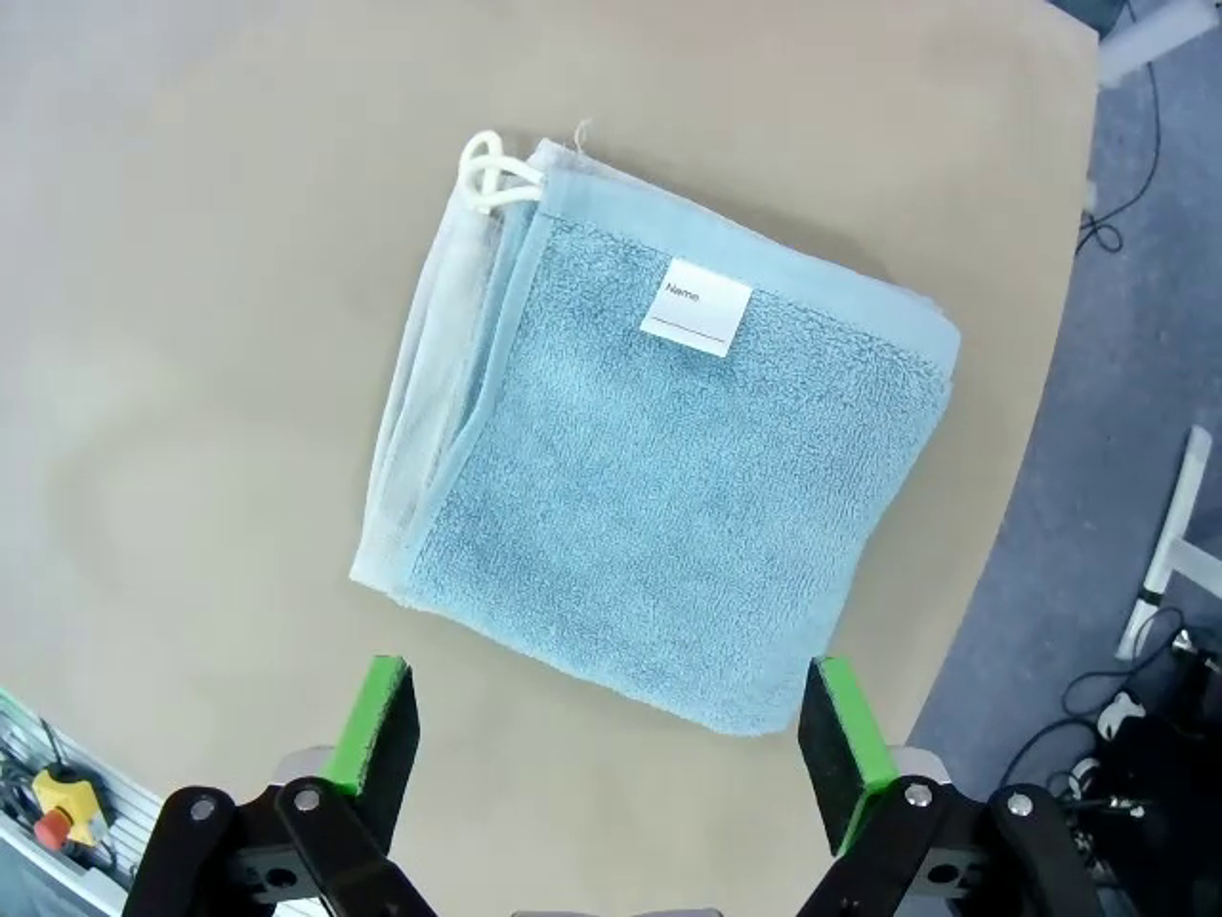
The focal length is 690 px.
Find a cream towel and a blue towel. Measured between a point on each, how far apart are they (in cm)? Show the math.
Cream towel: pixel (411, 440), depth ≈ 26.3 cm
Blue towel: pixel (669, 461), depth ≈ 25.5 cm
Offset in the image plane ≈ 10.0 cm
Depth offset = 26.3 − 25.5 = 0.8 cm
Total distance = √(offset in the image plane² + depth offset²) = √(10.0² + 0.8²) = 10.0 cm
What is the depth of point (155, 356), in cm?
31.2
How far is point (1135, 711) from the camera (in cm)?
109.3
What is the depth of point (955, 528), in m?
0.284
